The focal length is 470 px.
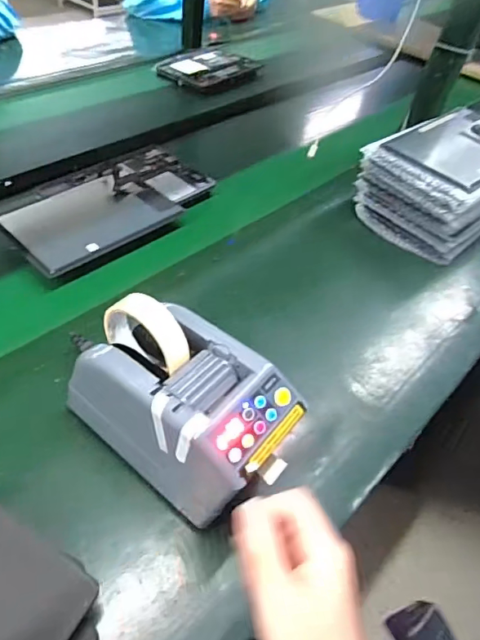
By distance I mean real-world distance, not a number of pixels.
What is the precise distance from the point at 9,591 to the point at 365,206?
2.471 feet

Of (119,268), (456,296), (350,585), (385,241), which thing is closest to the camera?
(350,585)

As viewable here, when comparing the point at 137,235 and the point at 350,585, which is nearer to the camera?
the point at 350,585

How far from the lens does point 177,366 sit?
1.347ft

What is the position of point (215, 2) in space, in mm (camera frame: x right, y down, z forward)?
(-83, -1032, 1555)

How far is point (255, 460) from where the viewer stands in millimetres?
378

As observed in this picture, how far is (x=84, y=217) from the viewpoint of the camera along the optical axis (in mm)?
695

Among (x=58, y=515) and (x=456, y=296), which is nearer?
(x=58, y=515)

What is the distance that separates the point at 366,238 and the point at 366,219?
0.115 feet

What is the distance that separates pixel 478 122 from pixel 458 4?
234 millimetres

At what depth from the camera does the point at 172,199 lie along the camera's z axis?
2.524 feet

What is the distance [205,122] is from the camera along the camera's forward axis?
106.2cm

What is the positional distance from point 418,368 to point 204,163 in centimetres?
126.4

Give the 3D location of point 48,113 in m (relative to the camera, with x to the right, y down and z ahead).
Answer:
(-0.466, -0.502, 1.120)

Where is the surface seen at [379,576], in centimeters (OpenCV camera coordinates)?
(32.2, 60.2, 113.7)

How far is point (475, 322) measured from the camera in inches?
28.55

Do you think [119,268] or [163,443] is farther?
[119,268]

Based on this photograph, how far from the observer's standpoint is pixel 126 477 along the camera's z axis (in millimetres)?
472

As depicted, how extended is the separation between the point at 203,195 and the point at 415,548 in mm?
985

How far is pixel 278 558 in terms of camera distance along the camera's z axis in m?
0.284

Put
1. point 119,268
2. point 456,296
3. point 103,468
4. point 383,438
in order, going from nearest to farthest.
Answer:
point 103,468, point 383,438, point 119,268, point 456,296

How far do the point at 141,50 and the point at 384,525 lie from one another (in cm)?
167.8

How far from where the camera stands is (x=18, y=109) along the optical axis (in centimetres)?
111.4
